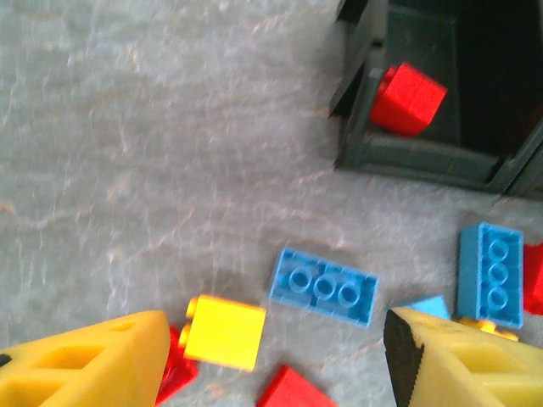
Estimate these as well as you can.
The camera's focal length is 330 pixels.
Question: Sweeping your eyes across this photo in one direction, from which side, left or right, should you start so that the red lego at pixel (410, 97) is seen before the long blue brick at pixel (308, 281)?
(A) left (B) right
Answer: (B)

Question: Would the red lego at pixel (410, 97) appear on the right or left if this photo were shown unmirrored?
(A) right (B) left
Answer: (A)

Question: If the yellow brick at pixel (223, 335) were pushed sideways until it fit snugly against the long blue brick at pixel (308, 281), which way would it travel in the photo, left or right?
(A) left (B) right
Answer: (B)

